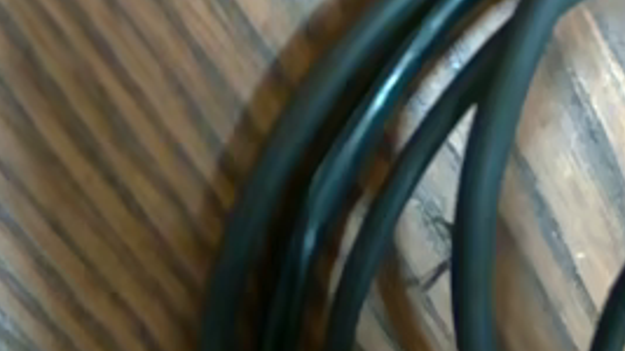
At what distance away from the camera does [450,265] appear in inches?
3.62

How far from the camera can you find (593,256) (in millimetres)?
96

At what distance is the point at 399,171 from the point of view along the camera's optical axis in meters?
0.09

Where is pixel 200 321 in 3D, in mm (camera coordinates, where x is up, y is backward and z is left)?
(-17, -87, 13)

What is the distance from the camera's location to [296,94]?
0.271 feet

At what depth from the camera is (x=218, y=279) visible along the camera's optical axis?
8.5 cm

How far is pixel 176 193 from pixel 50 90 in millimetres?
17

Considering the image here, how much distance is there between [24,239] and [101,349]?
15 millimetres

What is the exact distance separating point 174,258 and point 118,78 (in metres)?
0.02

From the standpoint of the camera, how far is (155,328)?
0.09 meters

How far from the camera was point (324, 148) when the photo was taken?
0.278ft

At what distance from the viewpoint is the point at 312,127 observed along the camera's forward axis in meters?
0.08

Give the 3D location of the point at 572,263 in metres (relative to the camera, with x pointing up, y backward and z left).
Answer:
(-0.011, -0.095, -0.033)

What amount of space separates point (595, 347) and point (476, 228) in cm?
2.9

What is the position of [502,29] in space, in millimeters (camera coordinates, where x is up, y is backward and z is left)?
(15, -83, -20)

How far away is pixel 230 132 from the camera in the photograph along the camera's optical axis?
8.4 cm
